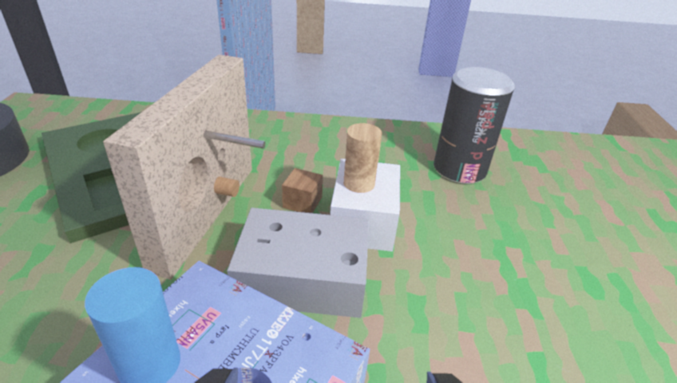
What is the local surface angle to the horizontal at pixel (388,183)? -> about 0 degrees
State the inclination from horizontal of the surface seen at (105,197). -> about 0 degrees
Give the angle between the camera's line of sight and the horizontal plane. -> about 38 degrees
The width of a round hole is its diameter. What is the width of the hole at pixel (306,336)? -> about 0.6 centimetres
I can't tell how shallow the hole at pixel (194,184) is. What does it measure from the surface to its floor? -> about 1.5 centimetres
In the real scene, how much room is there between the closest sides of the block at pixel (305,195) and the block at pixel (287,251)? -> about 4.5 centimetres
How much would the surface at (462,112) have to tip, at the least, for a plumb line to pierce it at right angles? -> about 90 degrees
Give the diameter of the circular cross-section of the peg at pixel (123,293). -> about 3.8 centimetres
